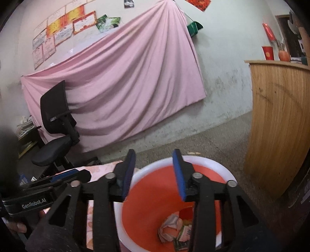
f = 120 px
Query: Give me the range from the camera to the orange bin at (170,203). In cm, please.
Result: I'd say 36.5 cm.
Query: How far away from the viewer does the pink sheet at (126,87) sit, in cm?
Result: 96.9 cm, roughly.
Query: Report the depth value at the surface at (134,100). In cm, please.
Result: About 101.1 cm from the camera.
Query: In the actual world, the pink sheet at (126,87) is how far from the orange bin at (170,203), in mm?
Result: I'd say 904 mm.
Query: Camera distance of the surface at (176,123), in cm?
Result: I'd say 118.0 cm.
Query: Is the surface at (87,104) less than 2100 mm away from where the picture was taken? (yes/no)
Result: Yes.
